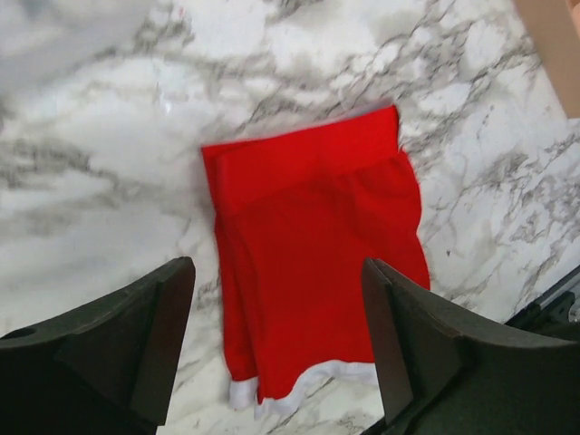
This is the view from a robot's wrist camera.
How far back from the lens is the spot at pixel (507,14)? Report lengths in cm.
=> Approx. 35.3 centimetres.
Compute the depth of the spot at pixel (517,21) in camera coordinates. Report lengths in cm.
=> Approx. 36.4 centimetres.
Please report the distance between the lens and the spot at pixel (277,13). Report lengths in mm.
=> Approx. 224 millimetres.
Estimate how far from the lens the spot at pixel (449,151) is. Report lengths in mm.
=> Approx. 339 millimetres.
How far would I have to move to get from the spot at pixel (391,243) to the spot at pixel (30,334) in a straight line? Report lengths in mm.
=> Approx. 254 millimetres.
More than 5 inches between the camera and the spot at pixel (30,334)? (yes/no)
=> No.
